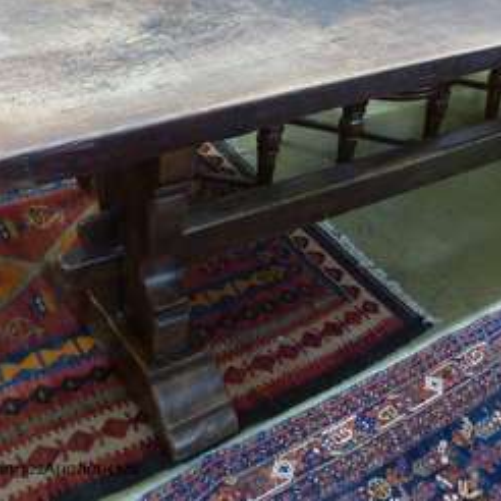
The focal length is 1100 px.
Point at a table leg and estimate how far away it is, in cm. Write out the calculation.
Location: (151, 304)
Edges: (127, 170), (188, 455)
Size in pixels = sqrt((188 - 127)**2 + (455 - 170)**2) = 291 px
True size ~ 68.0 cm
Distance = focal length * true size / size in pixels = 1100 * 68.0 / 291 = 257.0 cm
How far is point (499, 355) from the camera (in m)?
2.938
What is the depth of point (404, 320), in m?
3.017
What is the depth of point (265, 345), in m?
2.882
